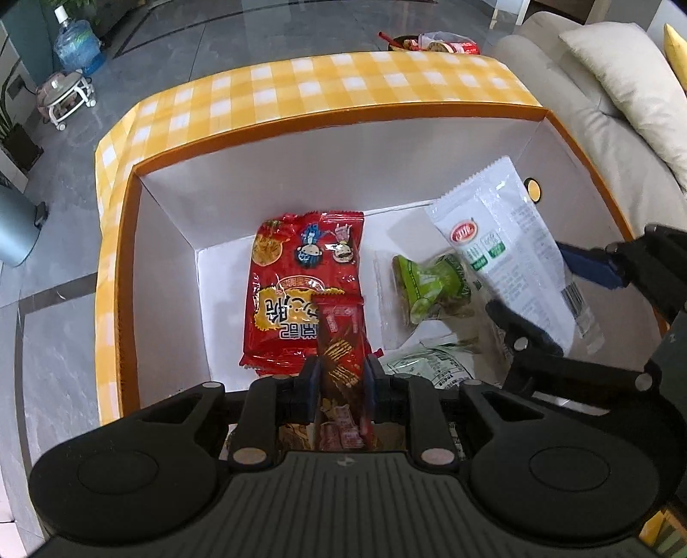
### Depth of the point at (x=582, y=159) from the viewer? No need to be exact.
The point at (x=582, y=159) sits about 17 centimeters away.

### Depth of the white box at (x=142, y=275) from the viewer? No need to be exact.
The white box at (x=142, y=275) sits about 15 centimeters away.

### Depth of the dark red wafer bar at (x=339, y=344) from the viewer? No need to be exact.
The dark red wafer bar at (x=339, y=344) sits about 14 centimeters away.

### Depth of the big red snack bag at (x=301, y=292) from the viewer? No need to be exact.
The big red snack bag at (x=301, y=292) sits about 22 centimeters away.

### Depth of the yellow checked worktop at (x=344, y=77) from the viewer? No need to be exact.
The yellow checked worktop at (x=344, y=77) sits about 35 centimeters away.

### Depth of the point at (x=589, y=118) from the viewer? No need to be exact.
The point at (x=589, y=118) sits about 41 centimeters away.

